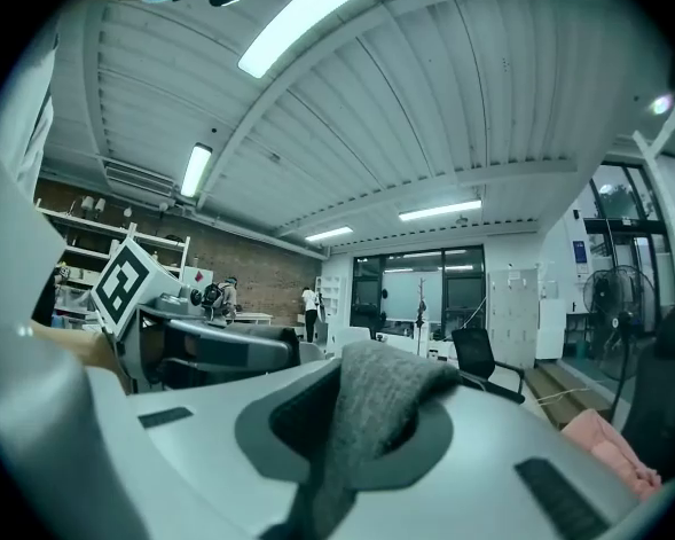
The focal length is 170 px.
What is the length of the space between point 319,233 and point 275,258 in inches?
66.19

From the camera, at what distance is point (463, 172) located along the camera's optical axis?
5.787ft

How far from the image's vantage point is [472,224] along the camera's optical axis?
3111 millimetres

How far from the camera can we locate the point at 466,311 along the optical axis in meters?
3.302

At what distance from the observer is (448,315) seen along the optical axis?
11.694ft

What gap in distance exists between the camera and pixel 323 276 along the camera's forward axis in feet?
18.450

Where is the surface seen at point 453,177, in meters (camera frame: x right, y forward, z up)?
(1.505, 1.853, 1.246)

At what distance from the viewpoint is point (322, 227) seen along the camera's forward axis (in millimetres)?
4205

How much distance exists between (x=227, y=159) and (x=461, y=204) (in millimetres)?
3077

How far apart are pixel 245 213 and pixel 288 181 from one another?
5.622ft

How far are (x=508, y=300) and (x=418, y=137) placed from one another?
3.023 m

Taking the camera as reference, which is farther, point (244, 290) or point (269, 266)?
point (269, 266)

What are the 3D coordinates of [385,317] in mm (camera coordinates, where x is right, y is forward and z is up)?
(1322, 4551, -1300)

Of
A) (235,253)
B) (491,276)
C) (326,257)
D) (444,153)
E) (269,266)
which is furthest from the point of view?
(326,257)

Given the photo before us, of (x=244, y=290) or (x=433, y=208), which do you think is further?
(x=244, y=290)

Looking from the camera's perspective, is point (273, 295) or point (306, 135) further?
point (273, 295)

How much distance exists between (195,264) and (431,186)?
4113 mm

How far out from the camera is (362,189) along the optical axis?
103.99 inches

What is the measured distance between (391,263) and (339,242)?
1.687 m

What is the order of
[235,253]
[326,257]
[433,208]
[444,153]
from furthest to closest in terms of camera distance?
[326,257] → [235,253] → [433,208] → [444,153]

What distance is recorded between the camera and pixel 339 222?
3927 millimetres

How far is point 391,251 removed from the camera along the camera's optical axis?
4.569m

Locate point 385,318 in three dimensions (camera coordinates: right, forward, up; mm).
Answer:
(1320, 4540, -1329)
